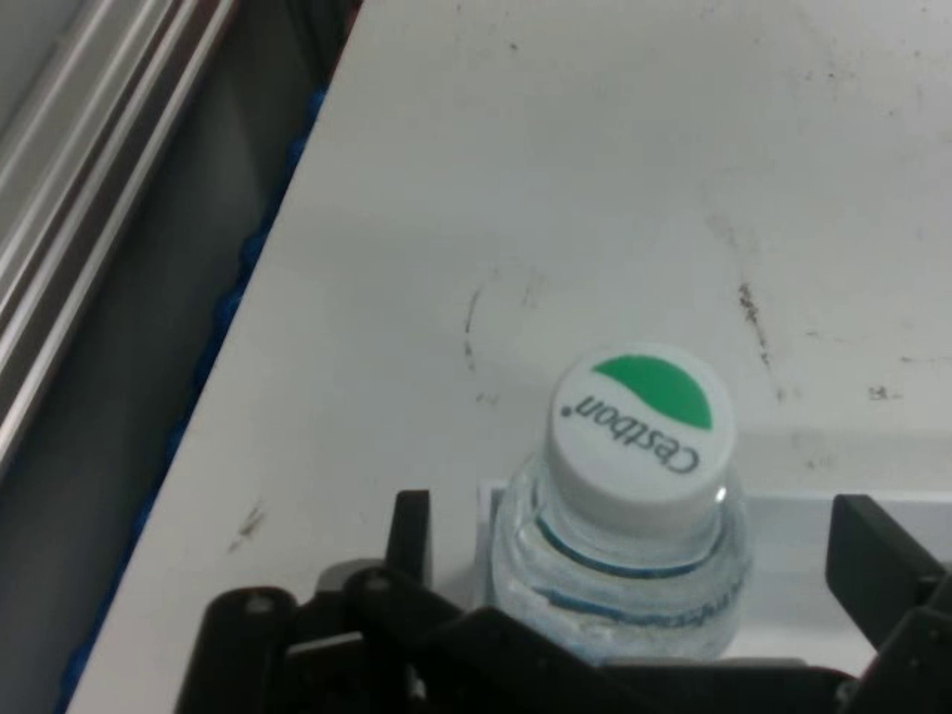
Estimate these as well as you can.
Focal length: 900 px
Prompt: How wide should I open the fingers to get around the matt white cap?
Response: 3.0 centimetres

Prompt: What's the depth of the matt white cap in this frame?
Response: 14.8 centimetres

